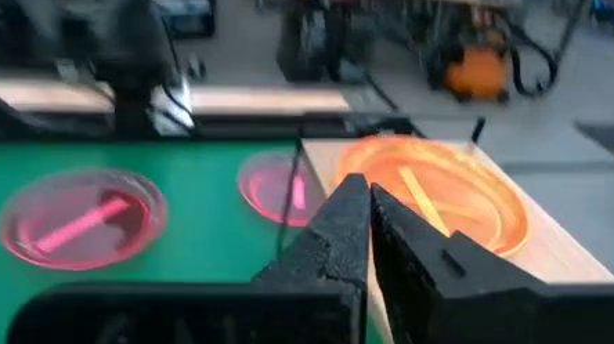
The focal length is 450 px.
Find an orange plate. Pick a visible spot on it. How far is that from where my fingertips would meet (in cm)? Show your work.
Where the fingertips would meet: at (361, 188), depth ≈ 10.9 cm
Orange plate: at (434, 177), depth ≈ 38.2 cm
Forward = object depth - fingertip depth = 38.2 - 10.9 = 27.3 cm
Right of the fingertips ≈ 8.9 cm
Down from the fingertips ≈ 3.7 cm
Distance = sqrt(forward^2 + right^2 + down^2) = sqrt(27.3^2 + 8.9^2 + 3.7^2) = 29.0 cm
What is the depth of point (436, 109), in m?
2.908
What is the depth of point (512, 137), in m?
2.750
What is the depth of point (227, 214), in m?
0.522
